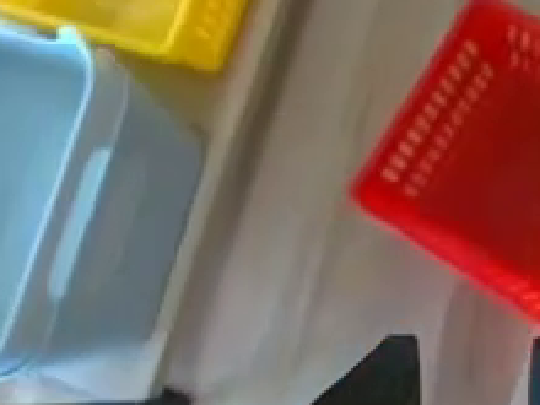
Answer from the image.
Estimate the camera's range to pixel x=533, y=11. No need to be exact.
39 cm

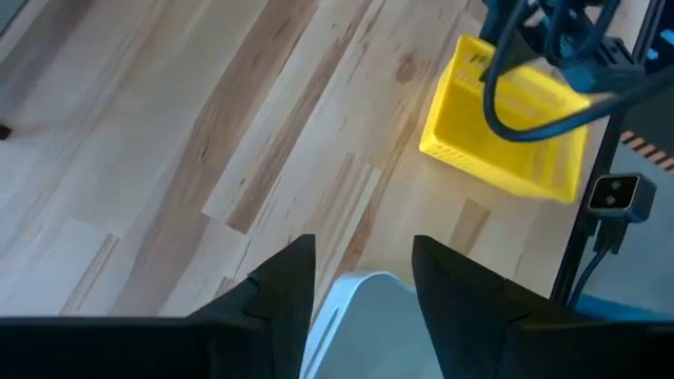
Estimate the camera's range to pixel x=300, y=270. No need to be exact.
8 cm

